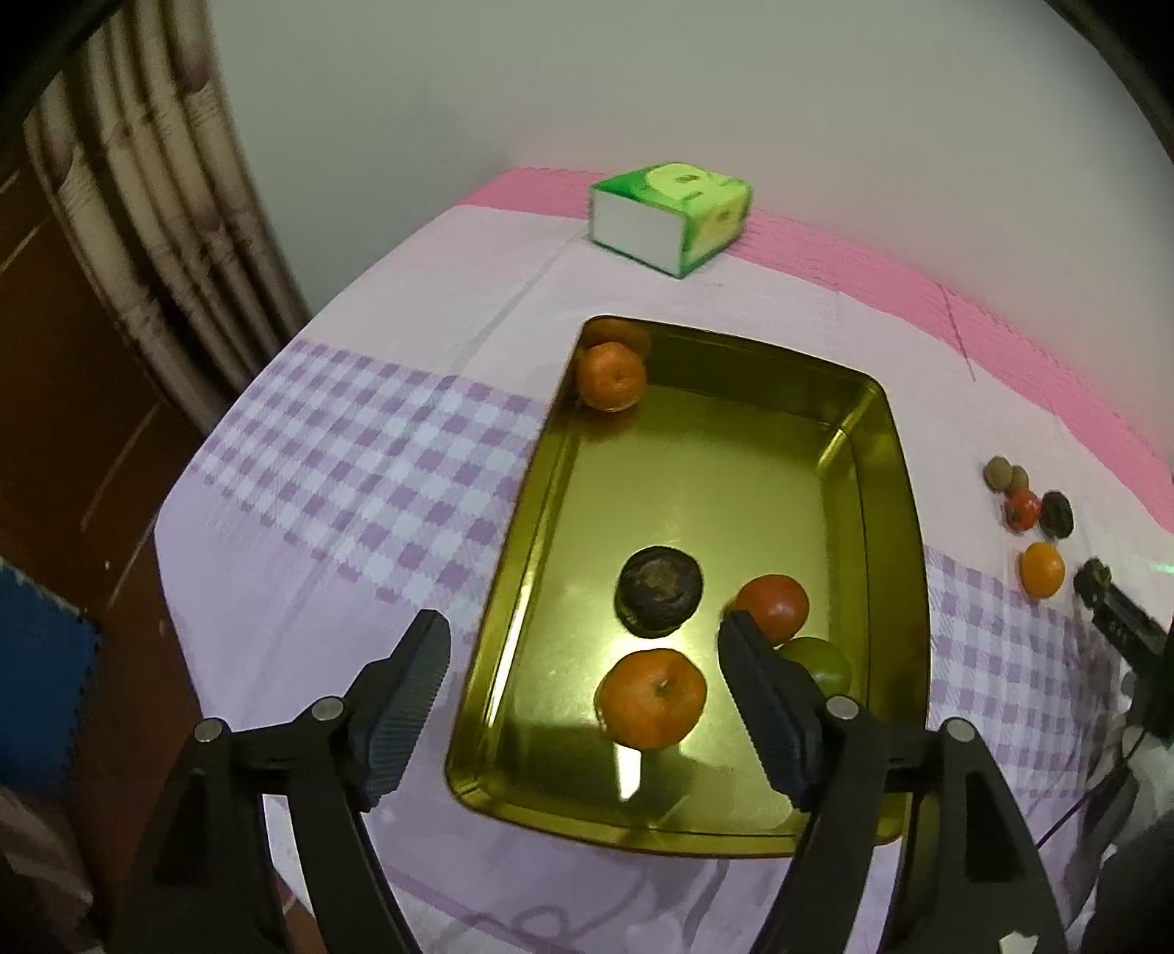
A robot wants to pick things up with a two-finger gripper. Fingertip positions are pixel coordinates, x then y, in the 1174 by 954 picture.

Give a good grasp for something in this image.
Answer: [[612, 638], [684, 765]]

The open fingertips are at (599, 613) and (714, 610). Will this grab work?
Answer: Yes

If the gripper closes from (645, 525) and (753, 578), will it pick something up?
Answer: No

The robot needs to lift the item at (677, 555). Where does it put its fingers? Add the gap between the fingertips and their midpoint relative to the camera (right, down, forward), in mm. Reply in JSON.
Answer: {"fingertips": [[599, 567], [714, 621]], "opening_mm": 57, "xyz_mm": [32, 42, 196]}

